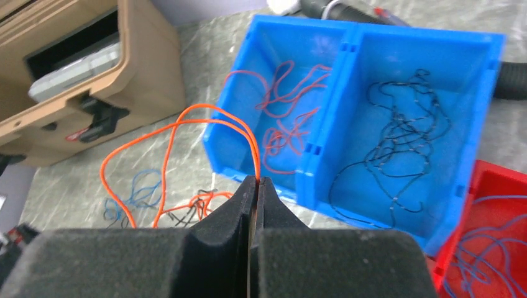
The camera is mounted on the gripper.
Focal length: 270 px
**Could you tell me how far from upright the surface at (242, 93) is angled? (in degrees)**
3

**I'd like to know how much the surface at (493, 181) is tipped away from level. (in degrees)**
79

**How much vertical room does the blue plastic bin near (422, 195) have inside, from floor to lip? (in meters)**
0.107

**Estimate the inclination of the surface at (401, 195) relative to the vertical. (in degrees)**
90

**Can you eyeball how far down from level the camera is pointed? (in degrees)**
64

